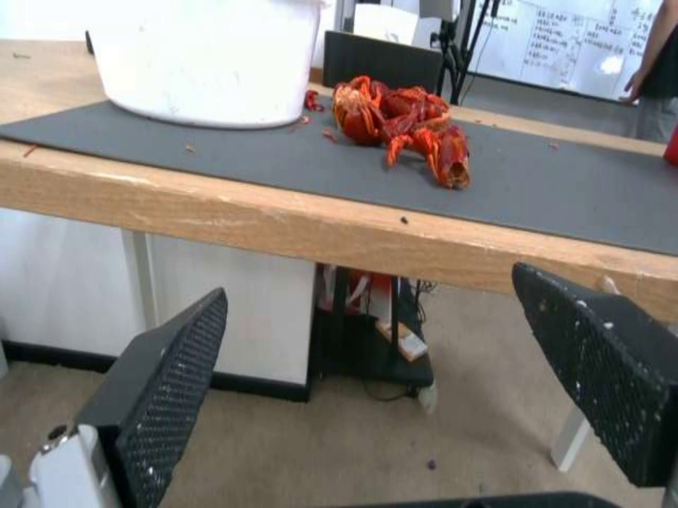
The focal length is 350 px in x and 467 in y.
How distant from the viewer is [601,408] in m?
0.078

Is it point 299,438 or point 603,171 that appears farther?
point 299,438

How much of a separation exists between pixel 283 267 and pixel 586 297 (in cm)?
91.8

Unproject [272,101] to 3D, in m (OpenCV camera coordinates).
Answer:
(-0.058, -0.103, 0.302)

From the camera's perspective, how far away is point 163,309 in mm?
1029

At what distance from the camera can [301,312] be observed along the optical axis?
40.44 inches

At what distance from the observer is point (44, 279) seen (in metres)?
1.032

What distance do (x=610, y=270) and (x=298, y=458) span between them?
938 millimetres

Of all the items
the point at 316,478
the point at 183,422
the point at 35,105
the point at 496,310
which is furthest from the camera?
the point at 496,310

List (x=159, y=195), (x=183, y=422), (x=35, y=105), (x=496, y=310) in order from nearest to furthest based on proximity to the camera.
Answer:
(x=183, y=422)
(x=159, y=195)
(x=35, y=105)
(x=496, y=310)

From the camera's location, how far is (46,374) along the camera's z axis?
42.86 inches

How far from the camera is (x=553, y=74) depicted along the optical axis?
260.9 centimetres

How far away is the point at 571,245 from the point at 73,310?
1.302 m

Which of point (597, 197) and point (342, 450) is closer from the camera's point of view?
point (597, 197)

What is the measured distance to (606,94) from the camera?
2.645m

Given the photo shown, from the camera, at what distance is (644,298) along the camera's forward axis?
7.60 inches

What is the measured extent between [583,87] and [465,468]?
8.712ft

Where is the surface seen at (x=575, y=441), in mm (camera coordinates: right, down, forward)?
(719, 418, 1032)

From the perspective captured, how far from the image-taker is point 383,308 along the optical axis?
137.1cm

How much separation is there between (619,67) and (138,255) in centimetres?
332.6

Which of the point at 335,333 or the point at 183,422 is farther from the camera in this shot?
the point at 335,333

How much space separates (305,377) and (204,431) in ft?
1.053

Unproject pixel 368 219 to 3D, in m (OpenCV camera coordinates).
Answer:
(0.017, -0.016, 0.191)
